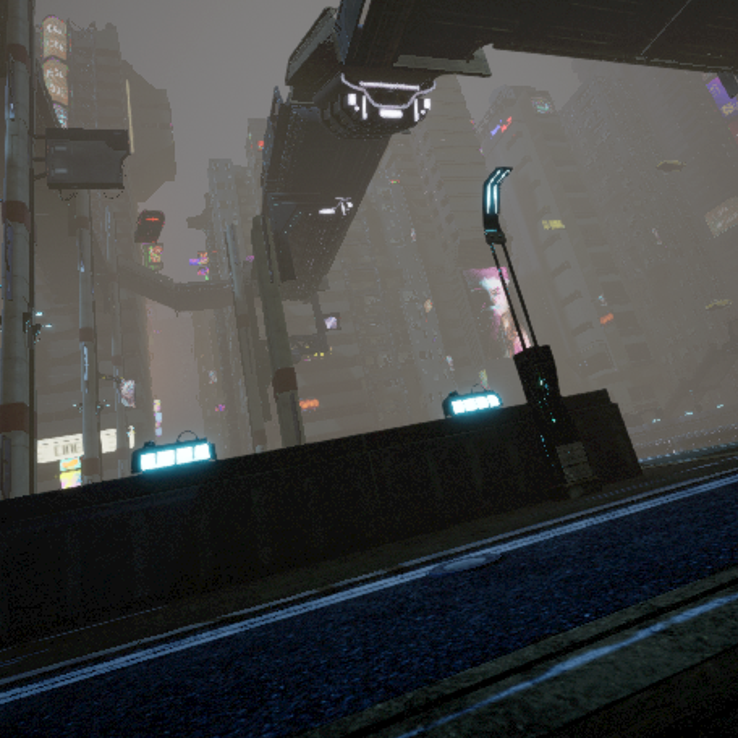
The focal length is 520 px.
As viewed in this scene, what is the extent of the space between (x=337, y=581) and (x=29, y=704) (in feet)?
10.4

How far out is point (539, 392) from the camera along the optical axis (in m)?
10.7

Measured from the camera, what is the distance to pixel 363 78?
18967 millimetres

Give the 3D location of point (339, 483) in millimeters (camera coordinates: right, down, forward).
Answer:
(-525, 1985, 9529)

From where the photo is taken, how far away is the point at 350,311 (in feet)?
228

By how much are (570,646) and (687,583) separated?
1.00m

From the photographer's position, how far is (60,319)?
195ft

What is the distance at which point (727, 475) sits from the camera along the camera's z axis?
788 cm

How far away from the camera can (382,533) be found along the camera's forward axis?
9500mm

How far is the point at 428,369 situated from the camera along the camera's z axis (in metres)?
71.6

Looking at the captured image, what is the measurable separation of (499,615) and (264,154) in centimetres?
3038

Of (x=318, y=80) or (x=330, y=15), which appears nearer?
(x=330, y=15)

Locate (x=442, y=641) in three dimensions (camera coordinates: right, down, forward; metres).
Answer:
(0.41, 1.50, 3.05)

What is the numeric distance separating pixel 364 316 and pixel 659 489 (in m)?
64.3

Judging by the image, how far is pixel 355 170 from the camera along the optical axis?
26596mm

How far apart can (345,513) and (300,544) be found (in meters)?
0.91

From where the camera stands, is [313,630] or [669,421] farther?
[669,421]

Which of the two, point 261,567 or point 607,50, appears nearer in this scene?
point 261,567

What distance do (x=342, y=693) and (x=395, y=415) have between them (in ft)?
222

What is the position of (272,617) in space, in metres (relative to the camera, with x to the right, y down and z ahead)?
(-0.89, 2.27, 5.11)

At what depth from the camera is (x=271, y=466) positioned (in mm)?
9433

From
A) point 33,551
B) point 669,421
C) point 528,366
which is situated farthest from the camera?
point 669,421

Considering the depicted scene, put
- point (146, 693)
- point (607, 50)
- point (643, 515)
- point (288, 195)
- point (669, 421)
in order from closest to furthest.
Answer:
point (146, 693) < point (643, 515) < point (607, 50) < point (288, 195) < point (669, 421)
